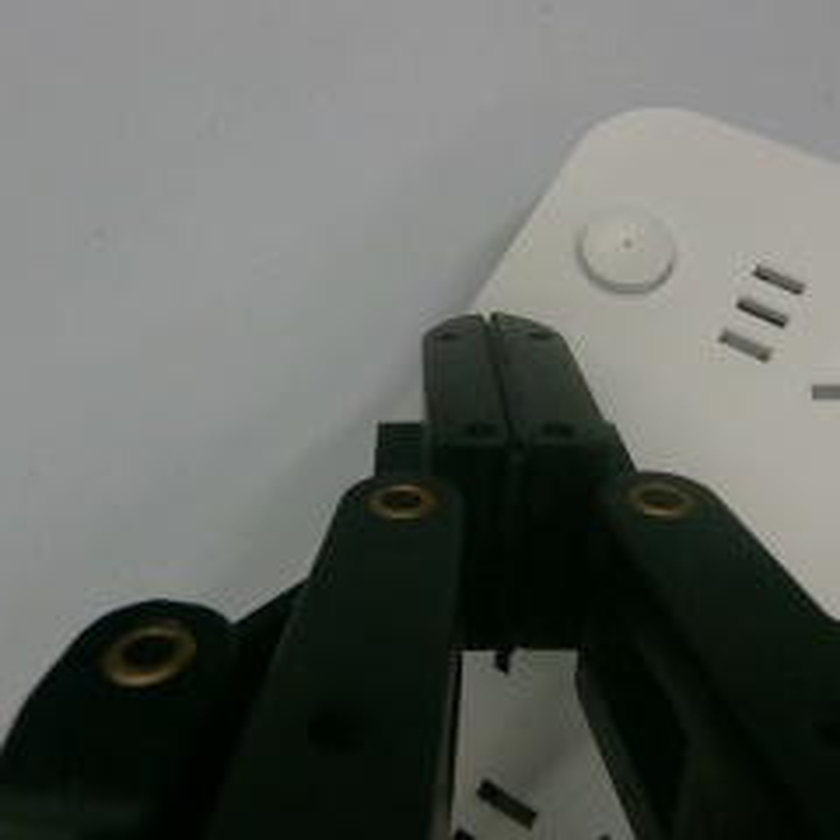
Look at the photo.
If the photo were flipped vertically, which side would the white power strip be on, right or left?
right
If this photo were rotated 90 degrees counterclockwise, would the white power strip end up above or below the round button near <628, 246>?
above
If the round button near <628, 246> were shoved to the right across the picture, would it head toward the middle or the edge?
the edge
